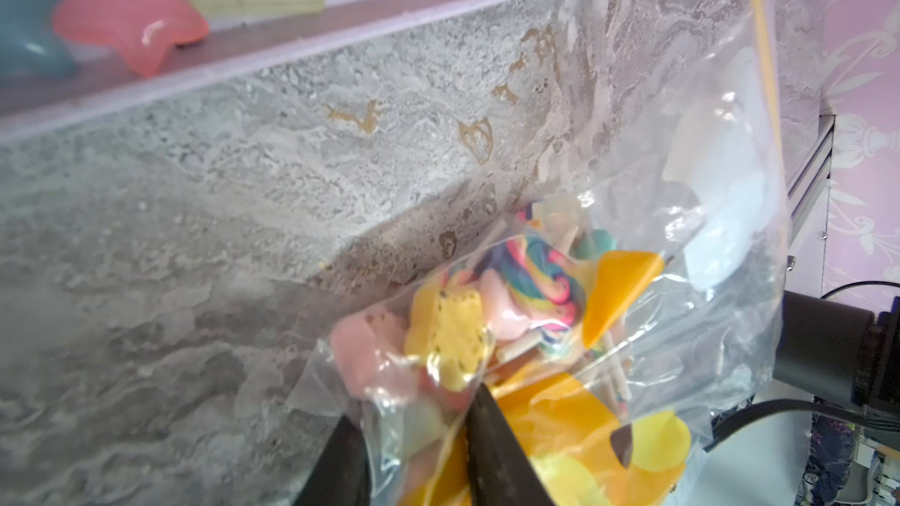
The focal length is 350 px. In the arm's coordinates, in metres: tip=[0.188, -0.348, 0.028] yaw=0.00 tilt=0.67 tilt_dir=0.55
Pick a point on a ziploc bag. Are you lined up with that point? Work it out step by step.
Ziploc bag: at (607, 309)
Spot straight below the gripper: (422, 399)
Gap right in the picture ≈ 0.042 m
Gap up in the picture ≈ 0.023 m
Picture right, in the arm's axes = (cos(yaw), sin(yaw)) = (cos(0.00), sin(0.00)) = (1.000, 0.000)
Picture up, in the arm's axes = (-sin(yaw), cos(yaw)) = (0.000, 1.000)
Move = gap right × picture right + gap up × picture up = 0.042 × (1.000, 0.000) + 0.023 × (0.000, 1.000) = (0.042, 0.023) m
Goal = tip + move = (0.188, -0.348) + (0.042, 0.023) = (0.230, -0.325) m
Length of the move = √(0.042² + 0.023²) = 0.048 m
Lined up (within 0.02 m)? 0.048 ≥ 0.02, so no
